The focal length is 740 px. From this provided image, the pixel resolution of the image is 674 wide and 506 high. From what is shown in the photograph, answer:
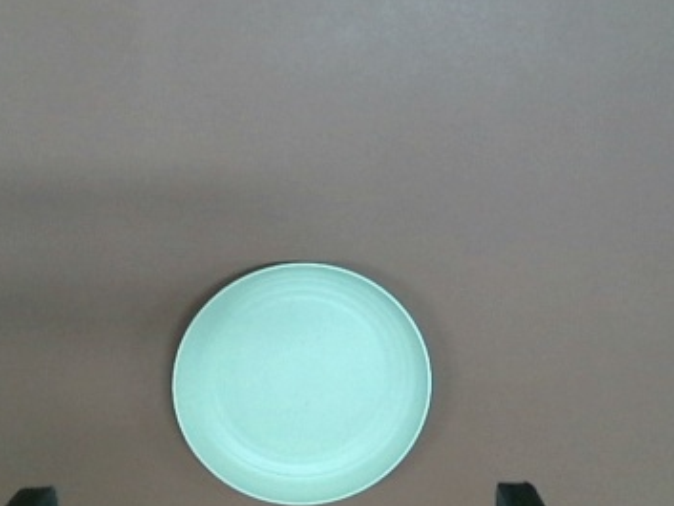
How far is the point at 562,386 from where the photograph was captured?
0.684m

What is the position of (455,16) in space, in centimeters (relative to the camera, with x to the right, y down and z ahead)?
(9.7, -19.5, 60.1)

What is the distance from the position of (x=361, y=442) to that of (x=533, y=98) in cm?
33.8

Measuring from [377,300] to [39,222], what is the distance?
11.68 inches

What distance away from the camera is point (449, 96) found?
61.7 centimetres

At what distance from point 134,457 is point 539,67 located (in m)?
0.496

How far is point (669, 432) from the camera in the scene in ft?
2.301

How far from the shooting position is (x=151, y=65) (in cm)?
59.8

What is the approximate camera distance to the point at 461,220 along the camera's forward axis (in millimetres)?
642

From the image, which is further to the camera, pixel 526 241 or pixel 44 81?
pixel 526 241

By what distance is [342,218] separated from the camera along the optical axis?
63.6 centimetres

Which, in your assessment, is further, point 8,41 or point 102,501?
point 102,501

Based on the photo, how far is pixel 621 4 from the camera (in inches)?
23.86

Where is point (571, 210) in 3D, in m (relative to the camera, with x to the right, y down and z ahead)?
(0.204, -0.037, 0.646)

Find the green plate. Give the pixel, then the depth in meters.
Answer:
(302, 382), 0.662 meters

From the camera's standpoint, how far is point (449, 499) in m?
0.705

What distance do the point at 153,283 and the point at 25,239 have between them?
114 mm
